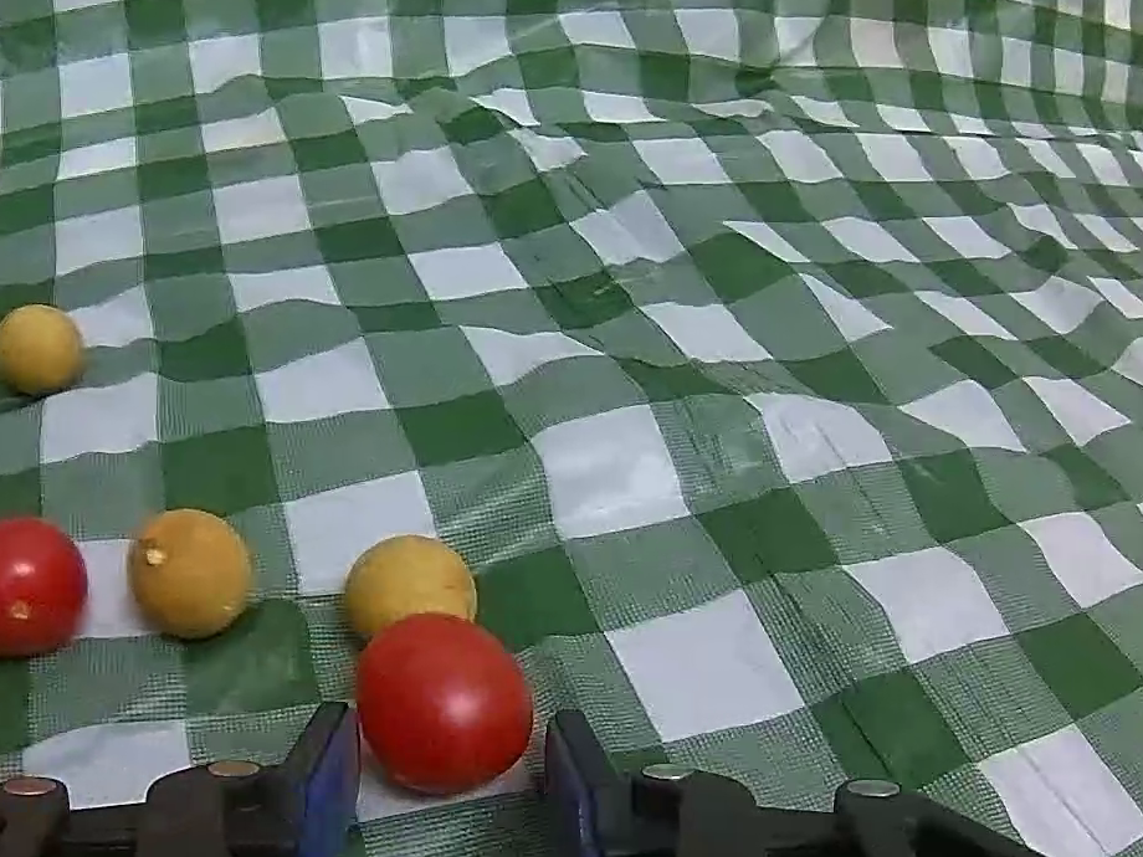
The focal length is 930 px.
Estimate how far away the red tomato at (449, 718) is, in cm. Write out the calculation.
Actual size ≈ 2.9 cm
Edges: (406, 617), (478, 785)
Size in the image = √((478 - 406)² + (785 - 617)²) = 183 px
Distance from the camera = focal length × actual size / size in the image = 930 × 2.9 / 183 = 14.7 cm
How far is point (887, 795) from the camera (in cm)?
8.8
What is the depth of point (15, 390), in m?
0.242
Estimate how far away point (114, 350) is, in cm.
25.9
